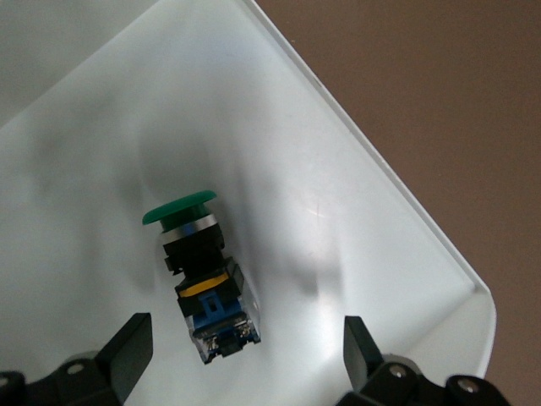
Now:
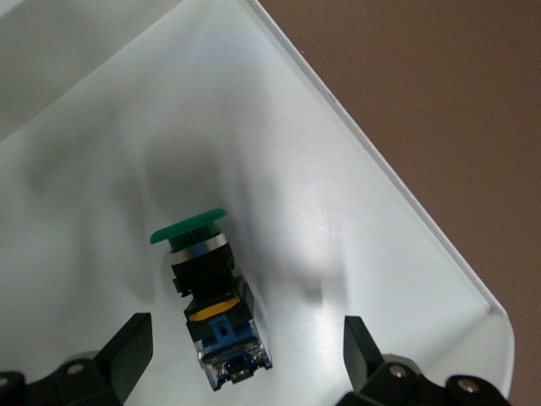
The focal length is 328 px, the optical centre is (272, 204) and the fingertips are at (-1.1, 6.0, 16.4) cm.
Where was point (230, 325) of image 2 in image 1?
[219, 300]
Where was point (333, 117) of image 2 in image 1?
[320, 102]
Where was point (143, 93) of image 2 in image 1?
[136, 82]
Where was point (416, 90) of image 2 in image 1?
[406, 78]
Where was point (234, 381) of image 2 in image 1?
[224, 355]
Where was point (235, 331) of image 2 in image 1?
[224, 307]
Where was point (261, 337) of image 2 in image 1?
[250, 312]
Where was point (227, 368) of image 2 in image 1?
[217, 342]
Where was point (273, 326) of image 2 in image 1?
[267, 313]
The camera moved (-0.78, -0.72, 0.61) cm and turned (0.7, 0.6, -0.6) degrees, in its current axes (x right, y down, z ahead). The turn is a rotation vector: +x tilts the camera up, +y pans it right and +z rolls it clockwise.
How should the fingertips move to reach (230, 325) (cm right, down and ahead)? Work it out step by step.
Same point in image 1: (219, 300)
Lens distortion: small
Without the rotation = (219, 300) rotated by (-0.7, -0.6, 0.6) degrees = (214, 304)
Disparity in y = 304 - 325 = -21 px
Pixels from centre = 304 - 204 = 100 px
Depth = (focal length * move down - pixels from centre * move ahead) / disparity = (328 * (-0.72) - 100 * 0.61) / (-21) = (-236.16 - 61) / (-21) = -297.16 / (-21) = 14.2 cm
Right of the camera = (x - centre x) * depth / focal length = (230 - 272) * 14.2 / 328 = -1.8 cm
Down from the camera = (y - centre y) * depth / focal length = (325 - 204) * 14.2 / 328 = 5.2 cm
From the fingertips = (right, down, depth) - fingertips = (-1.8, 5.2, 14.2) - (-1.1, 6.0, 16.4) = (-0.7, -0.8, -2.2) cm
Between the fingers? maybe
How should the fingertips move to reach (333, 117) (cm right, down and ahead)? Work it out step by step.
Same point in image 1: (320, 102)
Lens distortion: small
Without the rotation = (320, 102) rotated by (-0.7, -0.6, 0.6) degrees = (317, 107)
Disparity in x = 317 - 333 = -16 px
Pixels from centre = 317 - 272 = 45 px
Depth = (focal length * move right - pixels from centre * move ahead) / disparity = (328 * (-0.78) - 45 * 0.61) / (-16) = (-255.84 - 27.45) / (-16) = -283.29 / (-16) = 17.7 cm
Right of the camera = (x - centre x) * depth / focal length = (333 - 272) * 17.7 / 328 = 3.3 cm
Down from the camera = (y - centre y) * depth / focal length = (117 - 204) * 17.7 / 328 = -4.7 cm
From the fingertips = (right, down, depth) - fingertips = (3.3, -4.7, 17.7) - (-1.1, 6.0, 16.4) = (4.4, -10.7, 1.3) cm
Between the fingers? no
